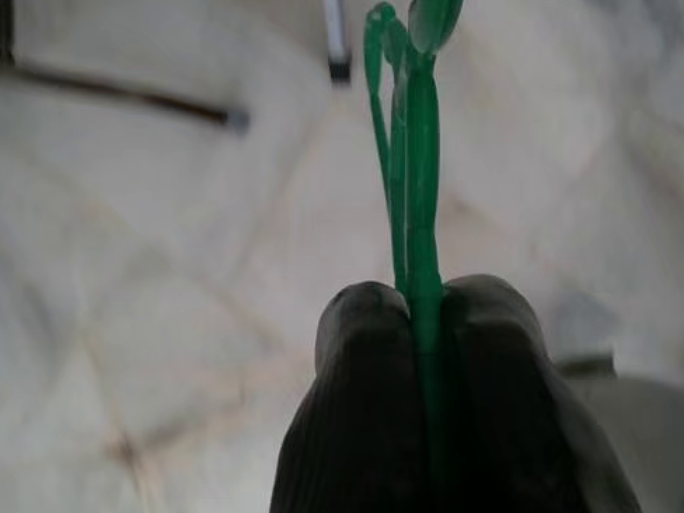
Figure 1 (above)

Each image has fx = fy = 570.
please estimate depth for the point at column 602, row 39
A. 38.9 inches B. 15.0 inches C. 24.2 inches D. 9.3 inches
C. 24.2 inches
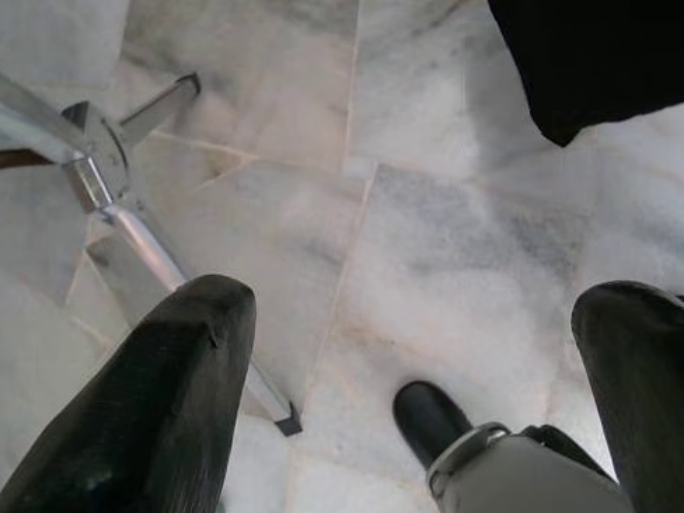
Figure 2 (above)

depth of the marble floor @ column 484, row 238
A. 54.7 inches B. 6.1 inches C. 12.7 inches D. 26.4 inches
D. 26.4 inches
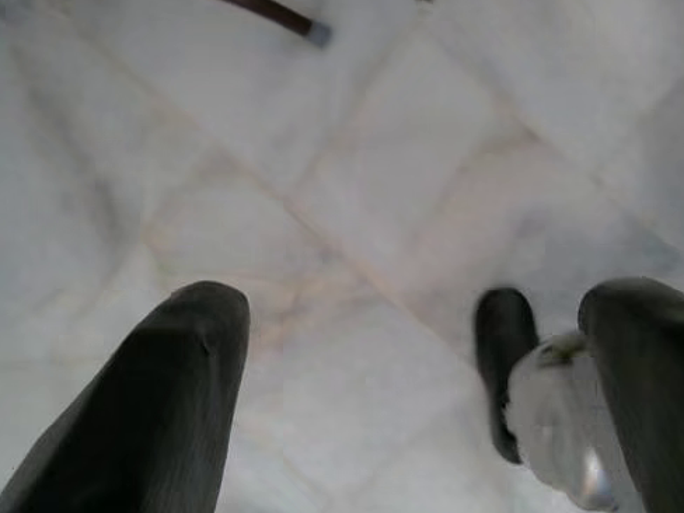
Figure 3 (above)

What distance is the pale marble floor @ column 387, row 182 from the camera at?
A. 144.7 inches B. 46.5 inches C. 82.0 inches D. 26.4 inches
D. 26.4 inches
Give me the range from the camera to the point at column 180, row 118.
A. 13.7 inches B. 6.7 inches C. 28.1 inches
C. 28.1 inches
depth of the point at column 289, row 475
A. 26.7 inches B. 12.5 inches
A. 26.7 inches
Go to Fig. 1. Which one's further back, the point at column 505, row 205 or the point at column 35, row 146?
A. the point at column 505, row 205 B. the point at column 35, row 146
B. the point at column 35, row 146
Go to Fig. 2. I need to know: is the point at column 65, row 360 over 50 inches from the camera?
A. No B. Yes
A. No
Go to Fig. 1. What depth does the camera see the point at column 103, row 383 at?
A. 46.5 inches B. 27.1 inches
B. 27.1 inches
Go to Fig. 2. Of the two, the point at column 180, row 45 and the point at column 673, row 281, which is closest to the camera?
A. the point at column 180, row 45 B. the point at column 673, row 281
B. the point at column 673, row 281
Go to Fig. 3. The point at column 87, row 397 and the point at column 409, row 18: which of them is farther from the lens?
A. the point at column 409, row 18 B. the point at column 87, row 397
A. the point at column 409, row 18
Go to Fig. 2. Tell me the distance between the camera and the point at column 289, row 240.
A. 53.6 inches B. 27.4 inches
B. 27.4 inches
